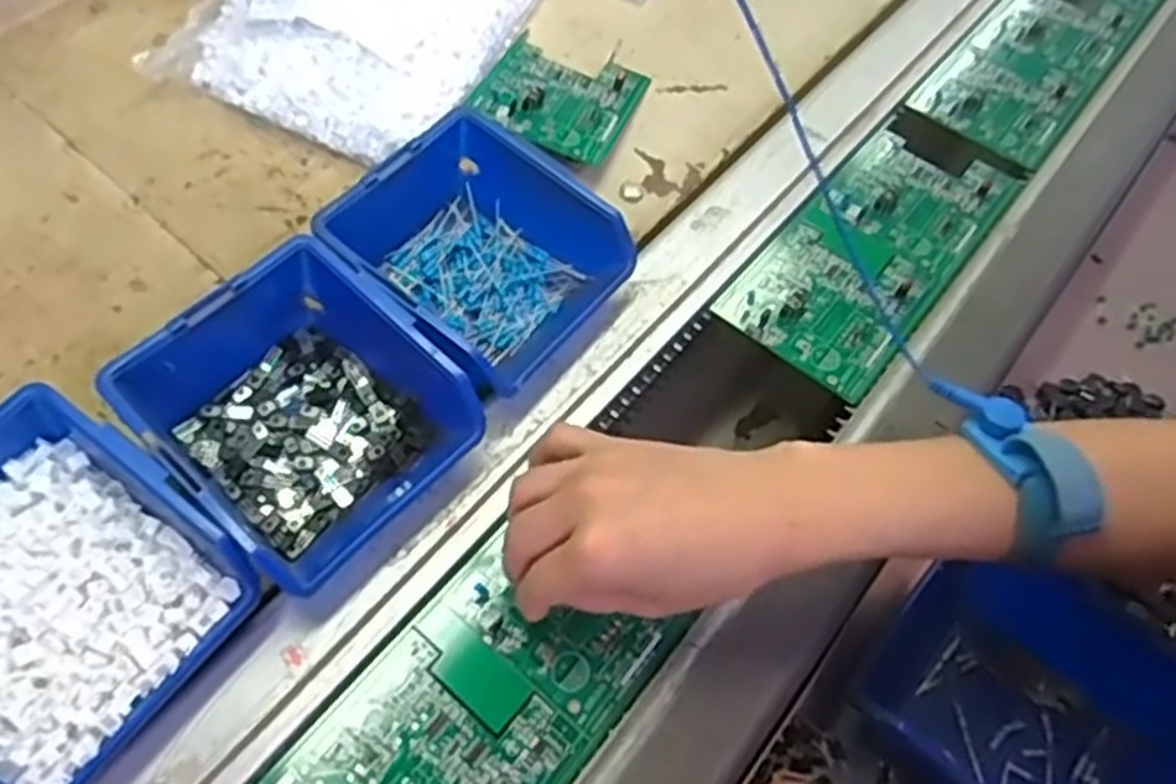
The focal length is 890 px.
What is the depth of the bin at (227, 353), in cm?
41.9
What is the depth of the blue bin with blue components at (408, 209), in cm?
47.9
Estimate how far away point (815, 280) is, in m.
0.54
